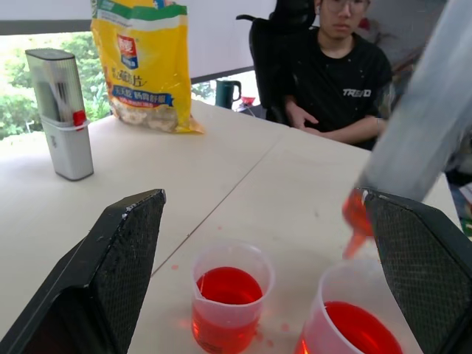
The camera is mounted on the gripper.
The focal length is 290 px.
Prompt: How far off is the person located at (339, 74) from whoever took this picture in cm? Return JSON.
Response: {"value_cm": 103.1}

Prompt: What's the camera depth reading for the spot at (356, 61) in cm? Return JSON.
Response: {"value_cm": 102.0}

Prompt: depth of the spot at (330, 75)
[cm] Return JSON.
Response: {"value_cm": 103.8}

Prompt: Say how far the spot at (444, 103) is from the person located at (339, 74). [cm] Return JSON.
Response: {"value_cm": 99.2}

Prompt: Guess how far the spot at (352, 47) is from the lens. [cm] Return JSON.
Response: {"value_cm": 102.8}

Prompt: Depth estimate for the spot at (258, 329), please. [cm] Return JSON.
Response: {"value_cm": 30.1}

